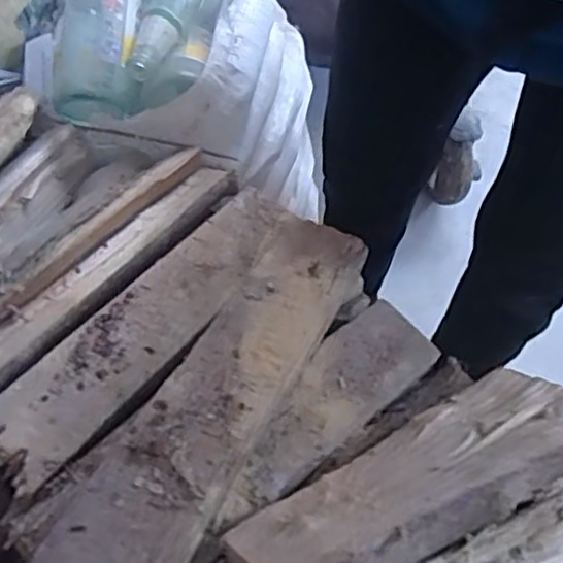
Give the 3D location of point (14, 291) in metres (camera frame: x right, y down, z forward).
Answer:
(-0.184, 0.004, 0.466)

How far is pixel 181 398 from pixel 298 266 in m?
0.13

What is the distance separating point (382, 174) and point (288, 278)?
1.119 feet

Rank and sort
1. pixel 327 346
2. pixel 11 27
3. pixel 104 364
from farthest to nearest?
1. pixel 11 27
2. pixel 327 346
3. pixel 104 364

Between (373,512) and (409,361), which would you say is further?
(409,361)

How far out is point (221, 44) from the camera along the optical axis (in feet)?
1.96

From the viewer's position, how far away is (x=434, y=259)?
4.059ft

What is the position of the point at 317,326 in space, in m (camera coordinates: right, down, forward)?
(0.024, 0.027, 0.476)

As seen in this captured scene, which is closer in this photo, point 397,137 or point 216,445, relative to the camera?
point 216,445

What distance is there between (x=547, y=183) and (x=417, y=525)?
499 millimetres

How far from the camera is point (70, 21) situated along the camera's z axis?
61.4 centimetres

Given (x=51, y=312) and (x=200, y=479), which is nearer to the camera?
(x=200, y=479)

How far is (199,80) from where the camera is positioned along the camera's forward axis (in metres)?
0.58

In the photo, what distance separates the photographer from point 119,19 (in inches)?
22.81

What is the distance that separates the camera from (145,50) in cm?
57.5

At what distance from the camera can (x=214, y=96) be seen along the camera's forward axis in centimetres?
59.2

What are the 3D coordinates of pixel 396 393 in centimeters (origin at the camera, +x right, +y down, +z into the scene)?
(8.1, 7.6, 50.7)

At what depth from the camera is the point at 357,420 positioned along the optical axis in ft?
1.59

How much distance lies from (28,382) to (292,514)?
7.16 inches

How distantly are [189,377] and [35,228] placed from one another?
23.0cm

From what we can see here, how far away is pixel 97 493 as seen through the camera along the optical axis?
37.6cm

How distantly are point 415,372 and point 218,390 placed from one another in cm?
16.8

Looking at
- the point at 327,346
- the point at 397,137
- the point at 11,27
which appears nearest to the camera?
the point at 327,346
